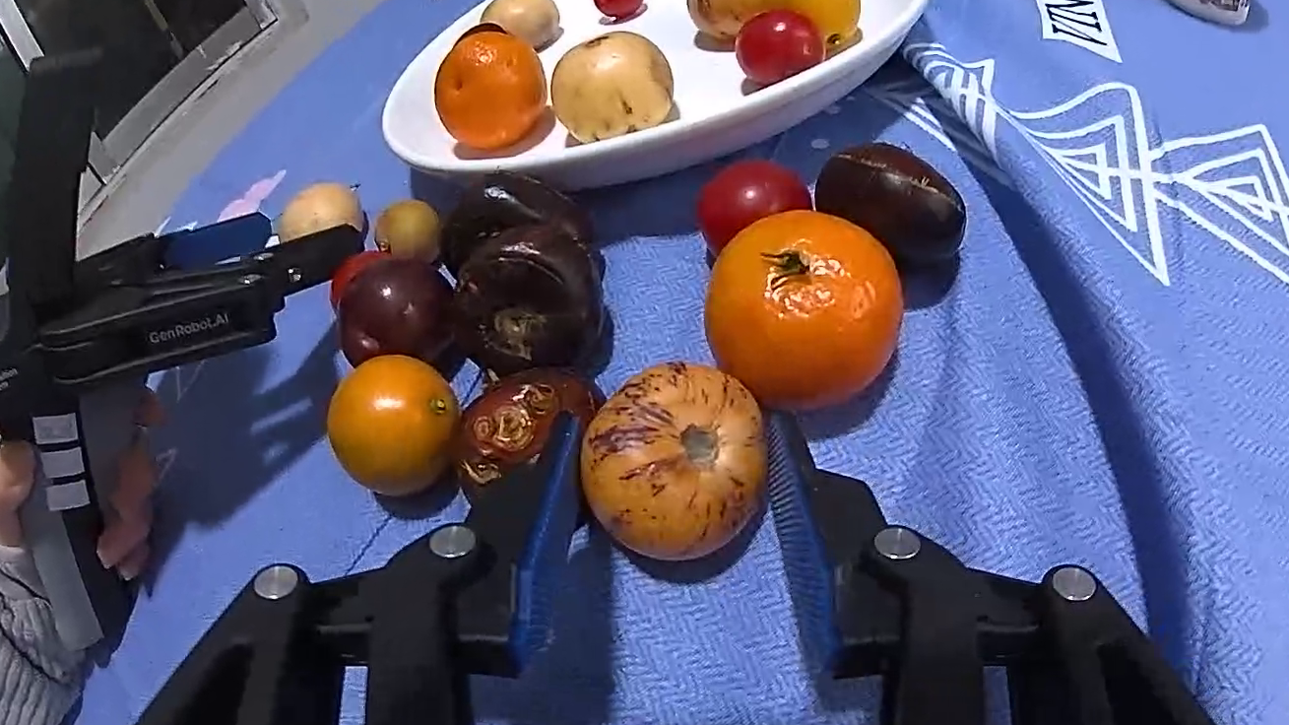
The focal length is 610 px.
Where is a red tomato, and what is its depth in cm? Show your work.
Position in the image: (752, 200)
Edge pixels: (697, 226), (795, 172)
Size in pixels = sqrt((795 - 697)**2 + (226 - 172)**2) = 112 px
Physical size ~ 3.0 cm
Depth = focal length * physical size / size in pixels = 610 * 3.0 / 112 = 16.3 cm
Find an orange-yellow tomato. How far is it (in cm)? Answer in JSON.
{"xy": [390, 424], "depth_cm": 13.3}
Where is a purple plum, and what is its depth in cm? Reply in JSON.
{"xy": [395, 310], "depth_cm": 15.8}
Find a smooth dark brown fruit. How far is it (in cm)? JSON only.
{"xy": [890, 205], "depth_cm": 13.5}
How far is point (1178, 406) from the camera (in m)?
0.088
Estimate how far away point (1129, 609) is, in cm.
8.1
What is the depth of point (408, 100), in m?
0.263
